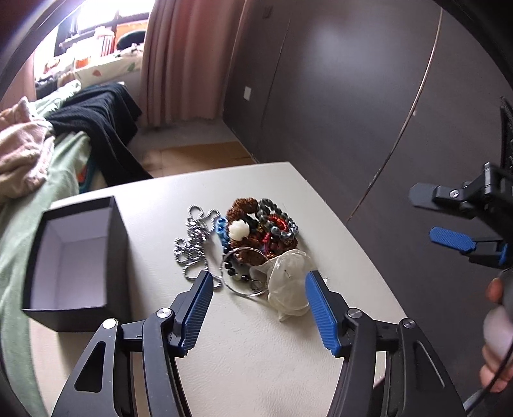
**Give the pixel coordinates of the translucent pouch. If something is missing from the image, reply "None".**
<289, 282>

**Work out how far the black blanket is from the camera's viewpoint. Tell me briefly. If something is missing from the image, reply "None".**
Around 43.4 cm.

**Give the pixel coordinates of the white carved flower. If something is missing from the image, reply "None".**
<236, 229>

